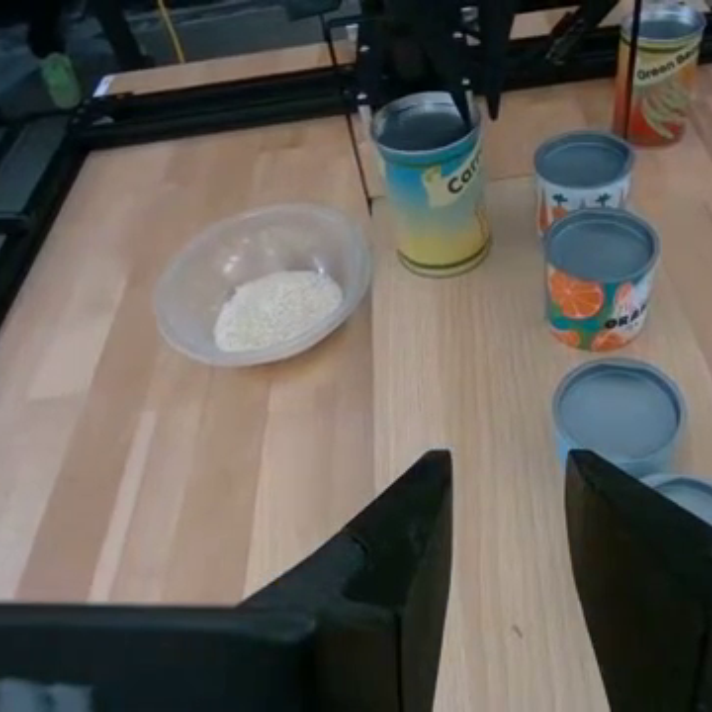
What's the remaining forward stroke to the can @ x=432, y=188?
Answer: approximately 30.3 cm
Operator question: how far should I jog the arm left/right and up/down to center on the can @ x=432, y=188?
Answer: left: 2.0 cm, up: 2.2 cm
